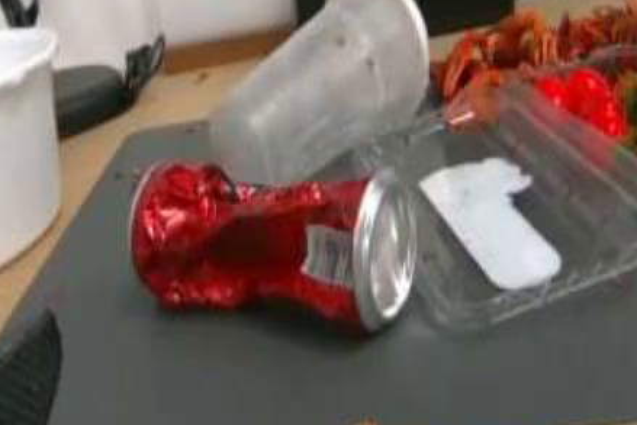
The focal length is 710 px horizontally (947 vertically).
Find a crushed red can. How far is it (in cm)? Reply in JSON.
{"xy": [325, 248], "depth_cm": 31.6}
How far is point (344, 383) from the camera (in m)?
0.294
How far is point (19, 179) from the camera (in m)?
0.448
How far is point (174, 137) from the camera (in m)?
0.604
